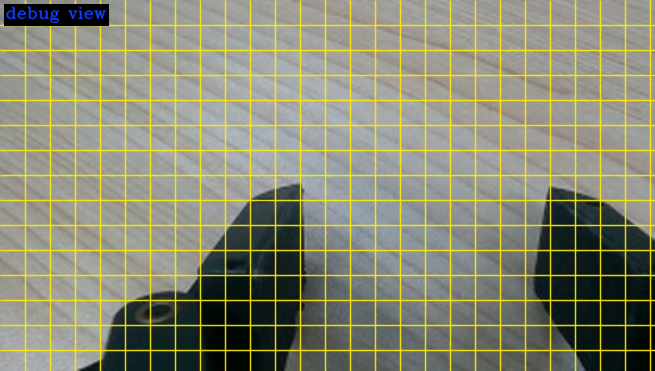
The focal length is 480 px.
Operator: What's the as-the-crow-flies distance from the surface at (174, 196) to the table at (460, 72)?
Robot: about 8.5 cm
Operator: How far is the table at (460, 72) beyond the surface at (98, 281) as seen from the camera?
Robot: about 2.5 cm
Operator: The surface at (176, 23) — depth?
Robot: about 15.8 cm
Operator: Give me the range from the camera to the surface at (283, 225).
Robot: about 8.0 cm
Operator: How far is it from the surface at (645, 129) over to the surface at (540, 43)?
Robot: about 4.0 cm
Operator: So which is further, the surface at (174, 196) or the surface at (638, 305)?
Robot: the surface at (174, 196)
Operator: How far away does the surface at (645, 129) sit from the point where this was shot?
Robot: about 12.2 cm
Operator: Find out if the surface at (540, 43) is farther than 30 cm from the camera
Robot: no
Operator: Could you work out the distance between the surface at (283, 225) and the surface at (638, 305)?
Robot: about 5.4 cm
